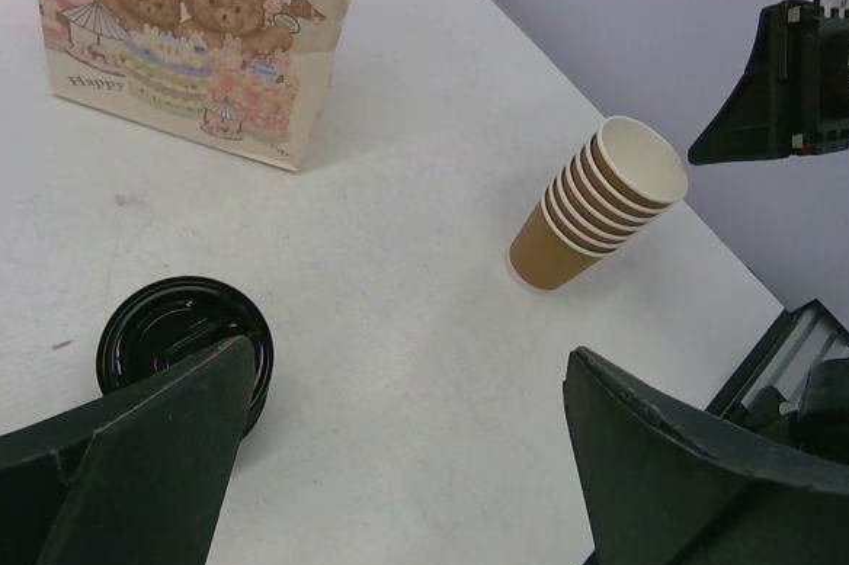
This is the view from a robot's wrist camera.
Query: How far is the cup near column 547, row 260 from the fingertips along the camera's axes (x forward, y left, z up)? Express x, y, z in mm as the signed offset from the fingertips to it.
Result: 380, -117, 44
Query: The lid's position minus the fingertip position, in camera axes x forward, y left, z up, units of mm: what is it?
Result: 171, 136, 1
